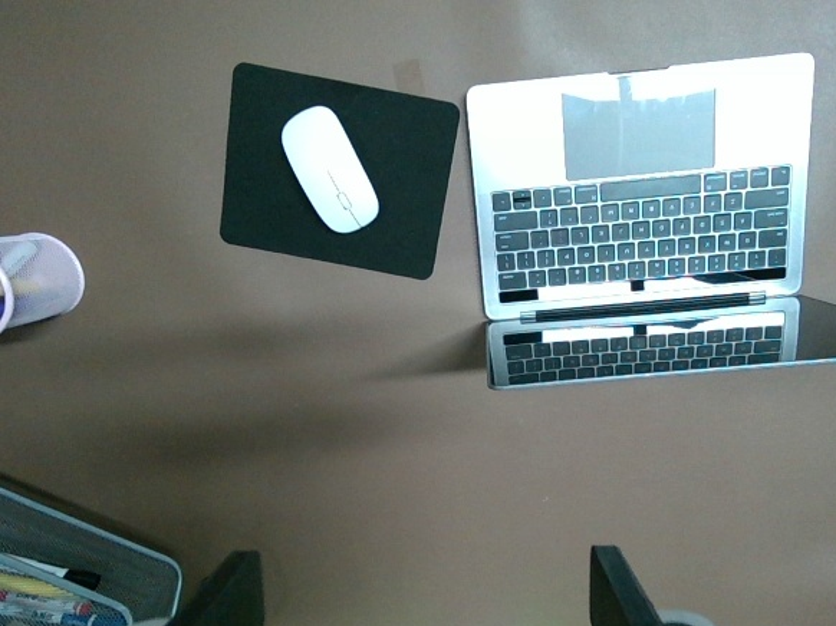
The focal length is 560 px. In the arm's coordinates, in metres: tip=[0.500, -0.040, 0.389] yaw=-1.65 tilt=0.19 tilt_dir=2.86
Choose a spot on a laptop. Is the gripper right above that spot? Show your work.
Laptop: at (639, 194)
Spot straight below the gripper: (468, 307)
Gap right in the image ≈ 0.159 m
Gap up in the image ≈ 0.103 m
Image right, in the arm's axes = (cos(yaw), sin(yaw)) = (cos(-1.65), sin(-1.65)) = (-0.079, -0.997)
Image up, in the arm's axes = (-sin(yaw), cos(yaw)) = (0.997, -0.079)
Move = gap right * image right + gap up * image up = 0.159 * (-0.079, -0.997) + 0.103 * (0.997, -0.079) = (0.090, -0.167) m
Goal = tip + move = (0.500, -0.040) + (0.090, -0.167) = (0.590, -0.207) m
Length of the move = sqrt(0.090^2 + (-0.167)^2) = 0.190 m
Lined up (within 0.02 m)? 0.190 >= 0.02, so no
